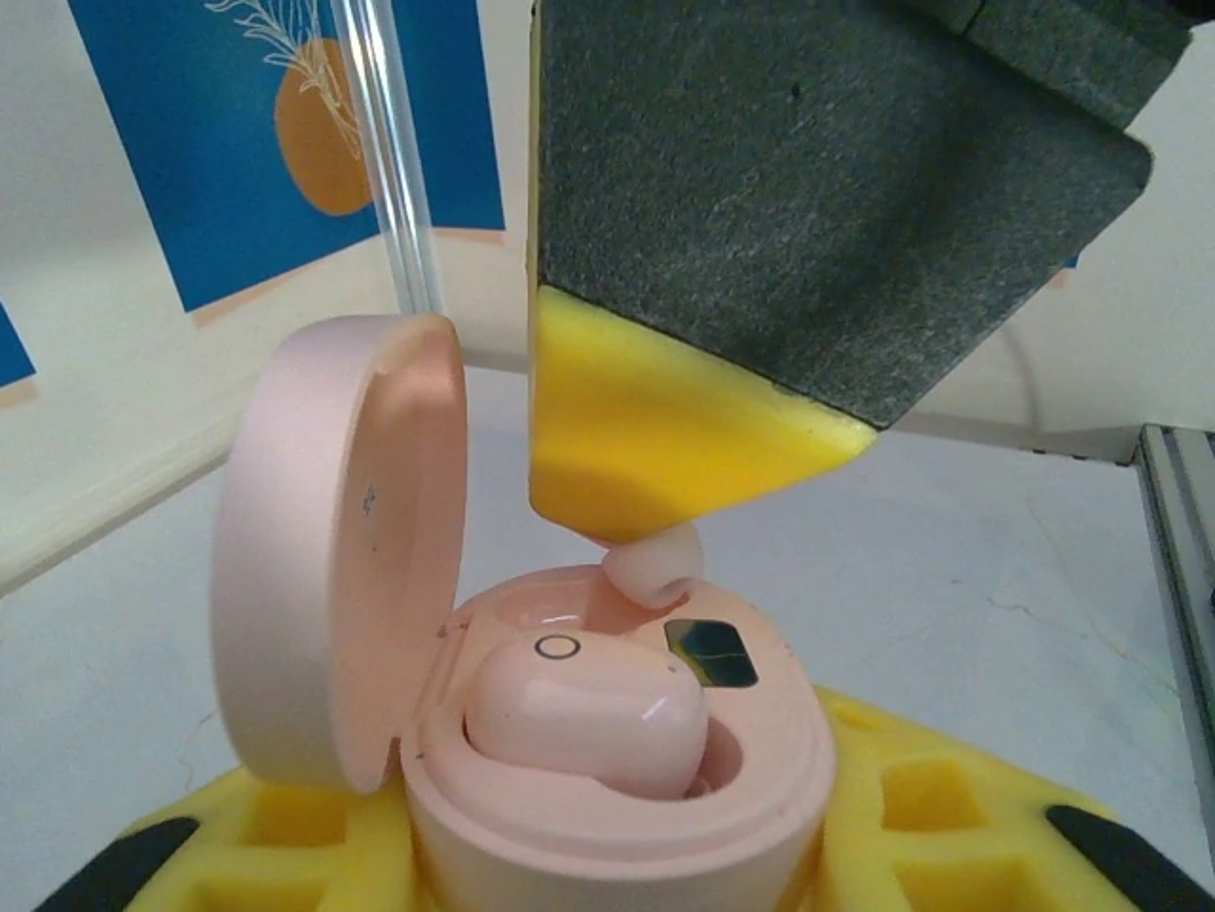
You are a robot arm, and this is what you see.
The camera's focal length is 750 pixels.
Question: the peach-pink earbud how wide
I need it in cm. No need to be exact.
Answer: ~1 cm

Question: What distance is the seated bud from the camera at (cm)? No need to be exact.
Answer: ~6 cm

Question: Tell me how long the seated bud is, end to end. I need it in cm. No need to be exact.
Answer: ~2 cm

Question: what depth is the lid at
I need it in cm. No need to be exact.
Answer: ~5 cm

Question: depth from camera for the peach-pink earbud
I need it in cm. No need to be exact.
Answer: ~9 cm

